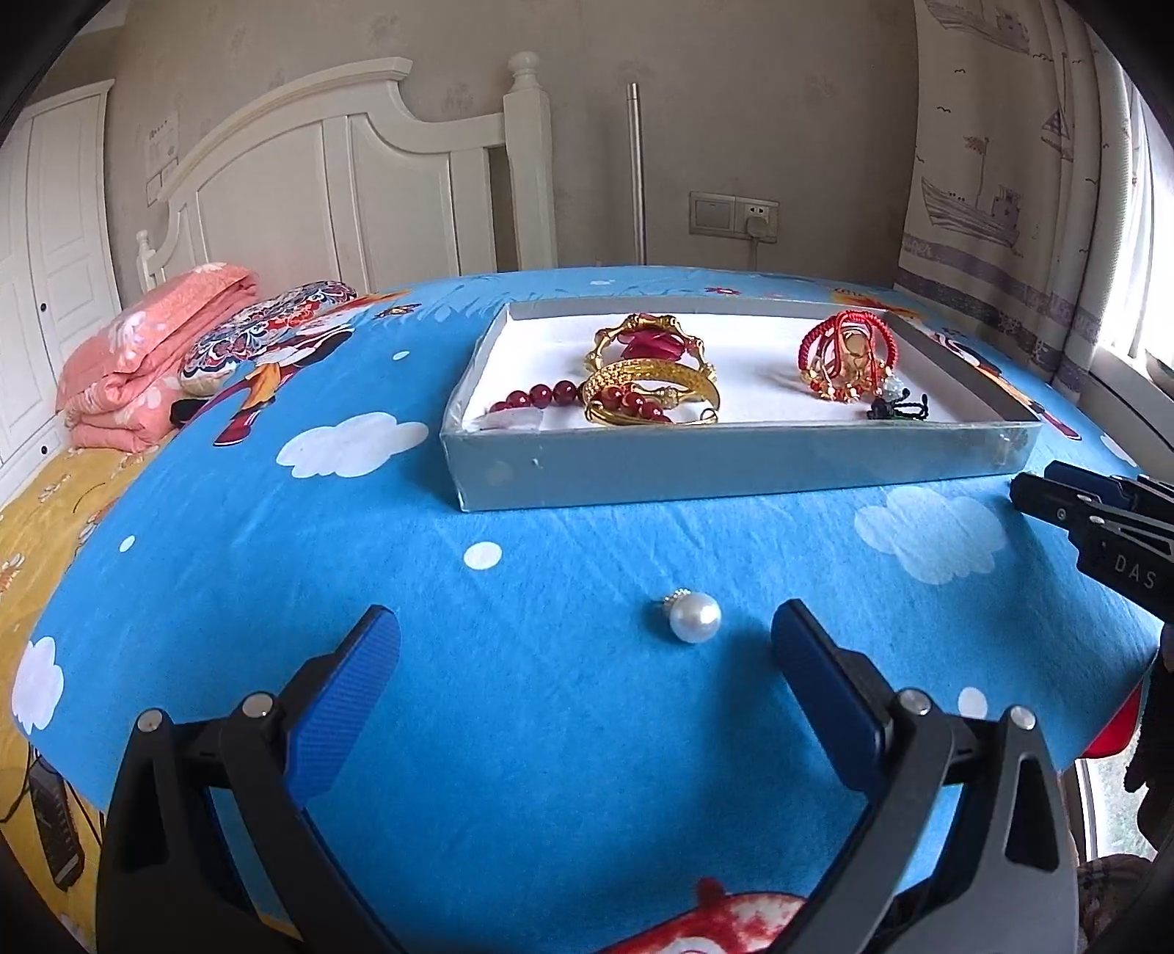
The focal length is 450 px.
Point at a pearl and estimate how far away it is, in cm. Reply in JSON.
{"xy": [695, 614], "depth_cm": 11.0}
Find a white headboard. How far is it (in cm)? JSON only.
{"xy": [320, 180], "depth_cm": 72.5}
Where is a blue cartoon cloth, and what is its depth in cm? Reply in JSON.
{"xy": [552, 766], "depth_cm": 8.9}
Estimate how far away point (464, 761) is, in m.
0.090
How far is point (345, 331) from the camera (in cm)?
36.6
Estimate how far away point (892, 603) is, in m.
0.116
